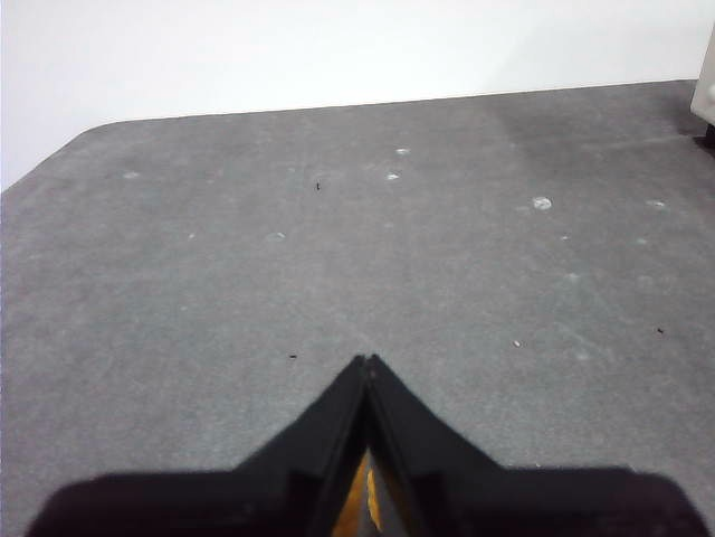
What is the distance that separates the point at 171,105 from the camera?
28.80 inches

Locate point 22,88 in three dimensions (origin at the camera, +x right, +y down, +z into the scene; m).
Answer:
(-0.474, -0.250, 0.702)

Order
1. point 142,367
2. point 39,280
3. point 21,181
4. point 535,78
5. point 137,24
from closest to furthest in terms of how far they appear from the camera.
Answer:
point 142,367 → point 39,280 → point 21,181 → point 137,24 → point 535,78

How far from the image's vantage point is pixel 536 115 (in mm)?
648

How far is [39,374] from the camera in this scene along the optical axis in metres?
0.31

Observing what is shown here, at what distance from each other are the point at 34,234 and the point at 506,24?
62.1cm

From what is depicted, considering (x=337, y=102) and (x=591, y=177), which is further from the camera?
(x=337, y=102)

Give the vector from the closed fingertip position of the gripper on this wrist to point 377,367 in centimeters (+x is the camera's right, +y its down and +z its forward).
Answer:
(0.2, -0.6, -0.2)

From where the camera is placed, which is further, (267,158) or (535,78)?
(535,78)

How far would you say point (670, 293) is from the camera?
333 mm

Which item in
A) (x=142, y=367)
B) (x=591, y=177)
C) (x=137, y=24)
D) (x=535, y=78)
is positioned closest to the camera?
(x=142, y=367)

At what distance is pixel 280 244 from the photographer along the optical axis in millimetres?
423

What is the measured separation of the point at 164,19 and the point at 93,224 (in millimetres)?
346

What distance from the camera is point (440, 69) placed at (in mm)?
722

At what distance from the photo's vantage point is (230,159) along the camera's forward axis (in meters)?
0.59

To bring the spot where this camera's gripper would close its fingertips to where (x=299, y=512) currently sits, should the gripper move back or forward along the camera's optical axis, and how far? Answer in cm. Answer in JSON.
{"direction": "back", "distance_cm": 6.2}

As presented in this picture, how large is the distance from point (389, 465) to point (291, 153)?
54.3 centimetres

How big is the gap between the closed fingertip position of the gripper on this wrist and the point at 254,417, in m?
0.17

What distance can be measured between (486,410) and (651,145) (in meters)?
0.42

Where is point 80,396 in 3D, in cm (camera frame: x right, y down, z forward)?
(-16.4, 7.3, 29.3)

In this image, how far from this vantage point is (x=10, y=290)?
393 mm

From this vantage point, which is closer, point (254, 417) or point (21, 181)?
point (254, 417)

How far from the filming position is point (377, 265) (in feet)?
1.26

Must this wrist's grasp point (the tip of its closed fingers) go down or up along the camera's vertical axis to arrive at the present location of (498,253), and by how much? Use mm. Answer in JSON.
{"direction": "up", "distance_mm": 42}

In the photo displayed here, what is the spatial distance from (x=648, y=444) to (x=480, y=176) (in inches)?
12.64

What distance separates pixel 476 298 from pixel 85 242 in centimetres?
34.0

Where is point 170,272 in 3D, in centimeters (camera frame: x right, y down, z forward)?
(-15.3, 0.2, 39.7)
